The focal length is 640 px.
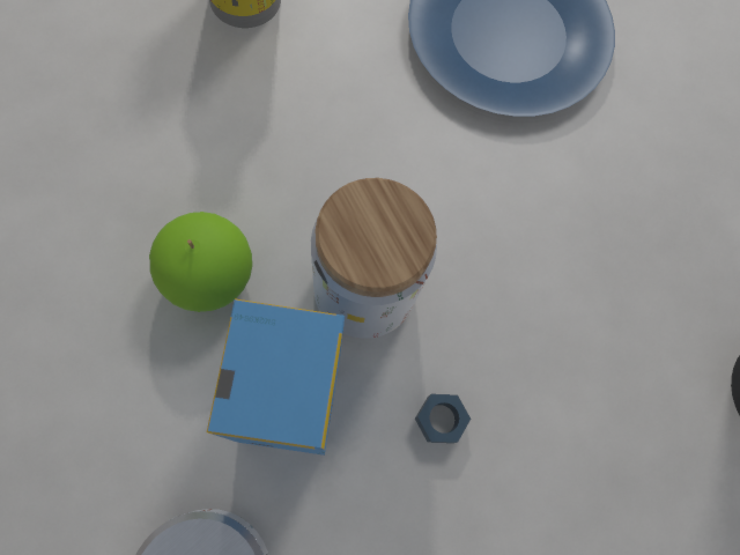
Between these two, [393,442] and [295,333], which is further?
[393,442]

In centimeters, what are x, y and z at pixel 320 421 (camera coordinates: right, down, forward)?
(-2.6, 7.5, 33.4)

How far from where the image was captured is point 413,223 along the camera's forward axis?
14.46 inches

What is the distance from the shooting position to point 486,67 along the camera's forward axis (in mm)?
541

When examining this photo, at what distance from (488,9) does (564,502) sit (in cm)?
40.6

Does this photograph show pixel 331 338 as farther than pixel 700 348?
No

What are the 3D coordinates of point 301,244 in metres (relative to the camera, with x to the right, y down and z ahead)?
(-0.052, -0.025, 0.490)

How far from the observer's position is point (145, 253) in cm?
48.0

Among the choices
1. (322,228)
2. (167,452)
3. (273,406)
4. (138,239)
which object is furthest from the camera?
(138,239)

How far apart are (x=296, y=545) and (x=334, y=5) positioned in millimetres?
432

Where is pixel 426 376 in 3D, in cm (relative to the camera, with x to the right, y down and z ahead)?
(4.1, 7.2, 46.7)

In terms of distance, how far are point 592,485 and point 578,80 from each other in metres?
0.320

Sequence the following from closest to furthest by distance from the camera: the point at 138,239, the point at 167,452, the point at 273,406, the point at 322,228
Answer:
the point at 273,406 < the point at 322,228 < the point at 167,452 < the point at 138,239

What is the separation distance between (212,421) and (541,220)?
0.999 feet

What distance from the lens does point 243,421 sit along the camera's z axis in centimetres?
33.2

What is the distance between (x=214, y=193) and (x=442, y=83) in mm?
203

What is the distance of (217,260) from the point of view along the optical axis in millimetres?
419

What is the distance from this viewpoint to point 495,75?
53.9 cm

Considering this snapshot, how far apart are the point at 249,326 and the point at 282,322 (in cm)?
1.8

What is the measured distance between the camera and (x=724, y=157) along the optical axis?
21.07 inches

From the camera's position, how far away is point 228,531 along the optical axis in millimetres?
396

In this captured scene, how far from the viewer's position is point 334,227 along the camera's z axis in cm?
36.4
